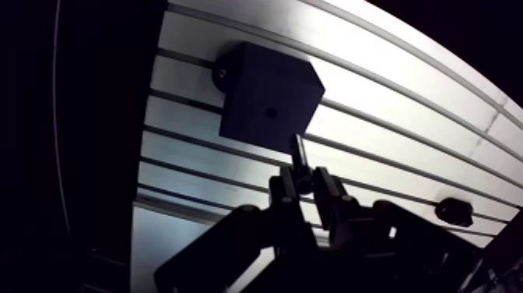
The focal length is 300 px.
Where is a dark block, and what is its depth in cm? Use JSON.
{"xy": [268, 97], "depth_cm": 25.2}
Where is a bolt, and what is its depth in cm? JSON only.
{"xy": [298, 150], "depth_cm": 19.2}
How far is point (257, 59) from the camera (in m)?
0.255
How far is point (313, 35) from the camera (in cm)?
28.6
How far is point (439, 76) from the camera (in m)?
0.307
